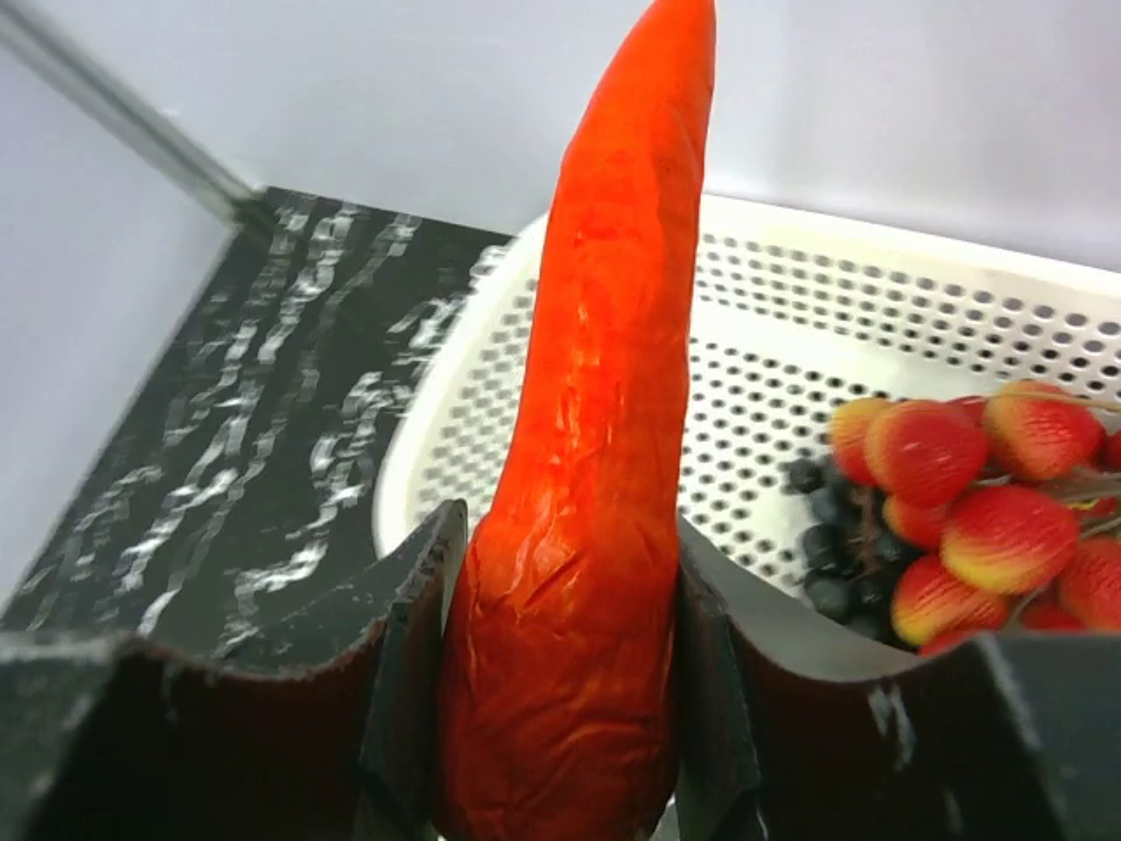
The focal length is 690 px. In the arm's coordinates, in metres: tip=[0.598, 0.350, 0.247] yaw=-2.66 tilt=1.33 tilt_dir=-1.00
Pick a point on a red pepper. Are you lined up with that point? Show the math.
Red pepper: pixel (589, 403)
Spot straight below the gripper: (715, 650)
Error right in the picture ≈ 0.022 m (measured in the arm's xy plane; from this camera angle, the point appears left of the landing spot)
Error up in the picture ≈ 0.001 m
Picture right, in the arm's axes = (cos(yaw), sin(yaw)) = (cos(-2.66), sin(-2.66)) = (-0.886, -0.463)
Picture up, in the arm's axes = (-sin(yaw), cos(yaw)) = (0.463, -0.886)
Move = error right × picture right + error up × picture up = 0.022 × (-0.886, -0.463) + 0.001 × (0.463, -0.886) = (-0.019, -0.011) m
New position = tip + move = (0.598, 0.350) + (-0.019, -0.011) = (0.579, 0.339) m
Length of the move = √((-0.019)² + (-0.011)²) = 0.022 m
Lined up (within 0.02 m)? 0.022 ≥ 0.02, so no
